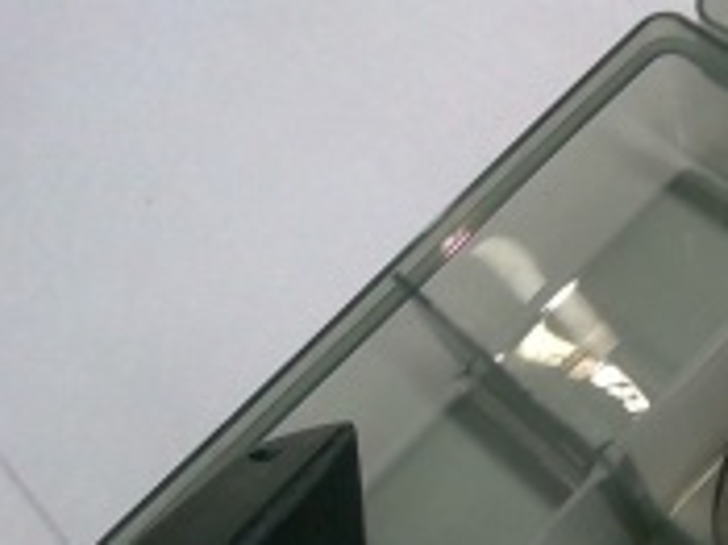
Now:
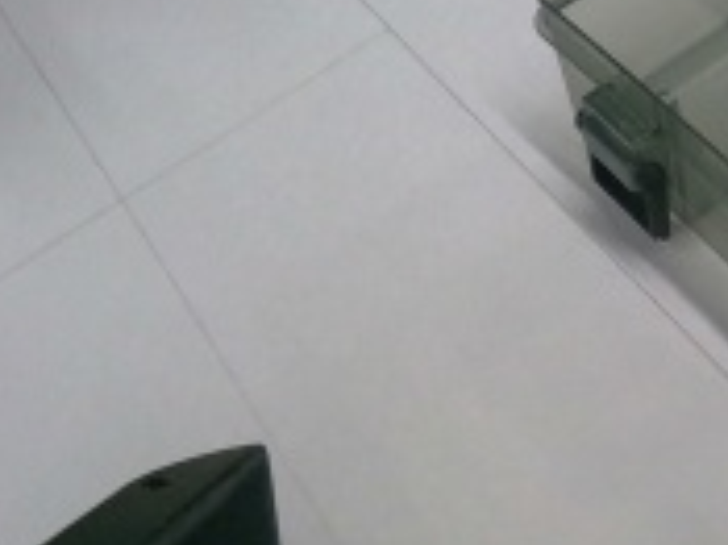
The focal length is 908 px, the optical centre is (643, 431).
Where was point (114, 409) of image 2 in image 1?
out of view
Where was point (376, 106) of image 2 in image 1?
out of view
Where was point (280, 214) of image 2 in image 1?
out of view
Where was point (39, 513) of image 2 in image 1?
out of view
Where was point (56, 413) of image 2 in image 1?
out of view
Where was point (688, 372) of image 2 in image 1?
out of view
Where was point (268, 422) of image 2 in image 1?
out of view
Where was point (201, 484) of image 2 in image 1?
on the gripper
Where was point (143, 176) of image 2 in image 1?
out of view
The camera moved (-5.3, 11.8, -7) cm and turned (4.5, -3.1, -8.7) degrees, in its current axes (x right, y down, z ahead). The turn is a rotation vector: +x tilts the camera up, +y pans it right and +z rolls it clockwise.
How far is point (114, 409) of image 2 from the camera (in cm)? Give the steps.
Match in image 1: out of view, so can't triangulate
Estimated depth ≈ 22.5 cm
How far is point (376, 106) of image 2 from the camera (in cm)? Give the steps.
Match in image 1: out of view, so can't triangulate
Estimated depth ≈ 25.7 cm
